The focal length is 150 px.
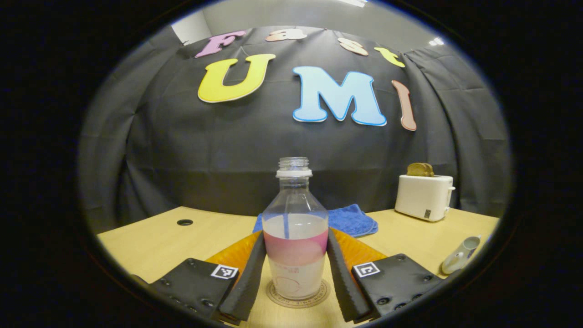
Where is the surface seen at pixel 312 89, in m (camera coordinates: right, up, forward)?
(0.078, 0.337, 0.483)

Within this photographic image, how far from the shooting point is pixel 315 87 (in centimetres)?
48.4

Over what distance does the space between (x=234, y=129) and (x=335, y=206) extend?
0.488 metres

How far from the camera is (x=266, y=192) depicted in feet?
1.623

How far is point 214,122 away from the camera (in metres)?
0.475

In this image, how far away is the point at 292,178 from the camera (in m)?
0.120

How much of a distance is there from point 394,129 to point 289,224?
25.51 inches

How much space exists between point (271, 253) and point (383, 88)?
0.803 metres

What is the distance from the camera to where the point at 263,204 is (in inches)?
19.67

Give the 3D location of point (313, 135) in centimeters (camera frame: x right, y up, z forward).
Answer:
(7.3, 12.4, 48.7)

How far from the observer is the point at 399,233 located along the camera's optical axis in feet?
0.953

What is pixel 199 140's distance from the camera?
18.62 inches

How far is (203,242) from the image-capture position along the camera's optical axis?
274mm

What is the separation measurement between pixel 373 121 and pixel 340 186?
324 millimetres

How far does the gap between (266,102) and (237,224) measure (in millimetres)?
500

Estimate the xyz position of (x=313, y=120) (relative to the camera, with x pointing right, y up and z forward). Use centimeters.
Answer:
(7.6, 18.6, 48.3)

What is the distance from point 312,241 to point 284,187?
0.057 meters

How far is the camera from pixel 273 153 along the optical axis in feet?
1.597
